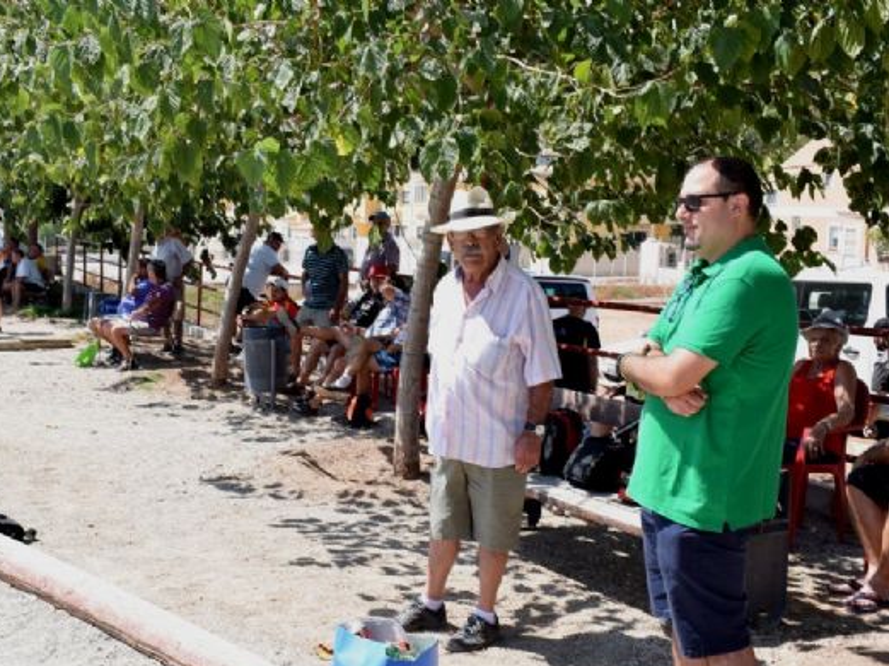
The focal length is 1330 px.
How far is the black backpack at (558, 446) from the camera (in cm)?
709.4
